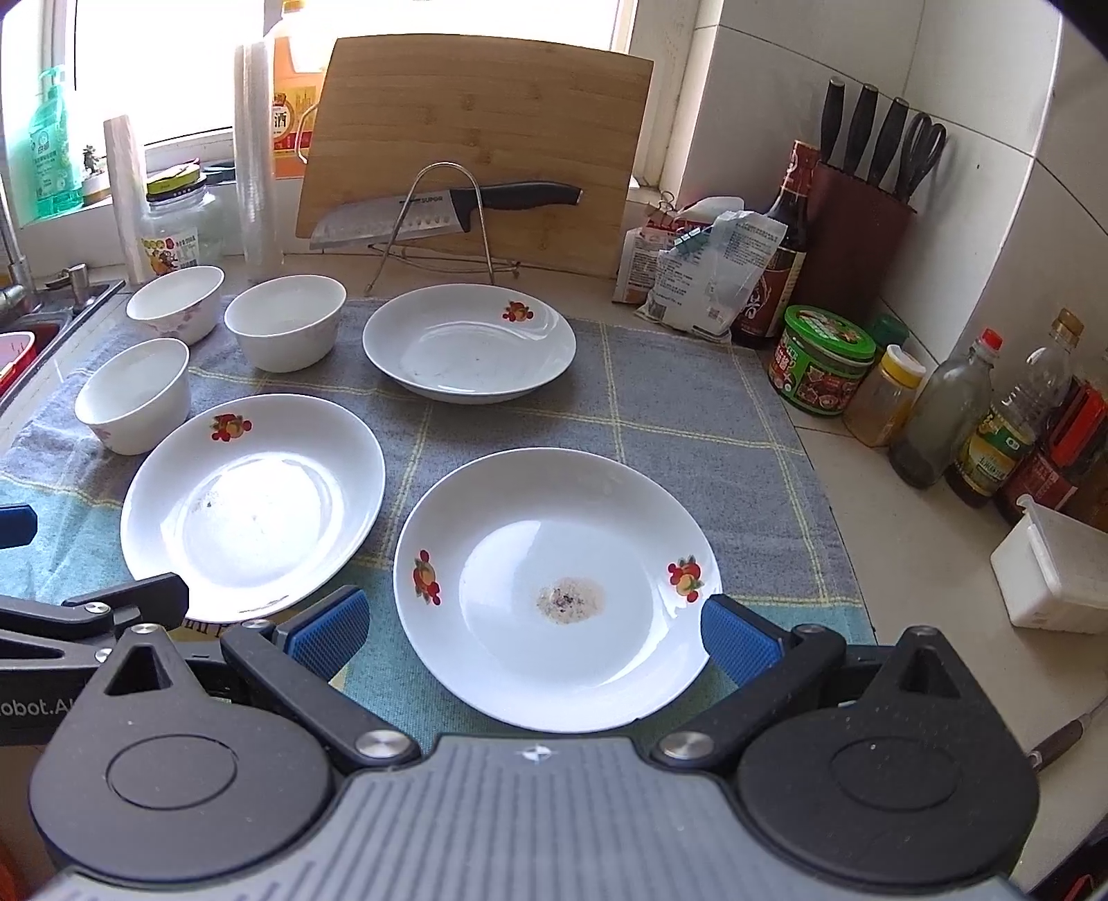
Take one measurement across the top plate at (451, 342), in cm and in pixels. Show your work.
Physical span ≈ 17.8 cm
Edges: (363, 344), (575, 344)
Span in the image = 575 − 363 = 212 px
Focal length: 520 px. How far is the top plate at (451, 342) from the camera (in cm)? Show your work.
Distance = focal length × physical span ÷ span in the image = 520 × 17.8 ÷ 212 = 43.7 cm
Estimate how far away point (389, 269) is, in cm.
55.9
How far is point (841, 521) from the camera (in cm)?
36.7
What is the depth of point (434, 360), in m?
0.428
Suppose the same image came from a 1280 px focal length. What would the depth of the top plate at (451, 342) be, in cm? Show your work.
Distance = focal length × physical span ÷ span in the image = 1280 × 17.8 ÷ 212 = 107.5 cm
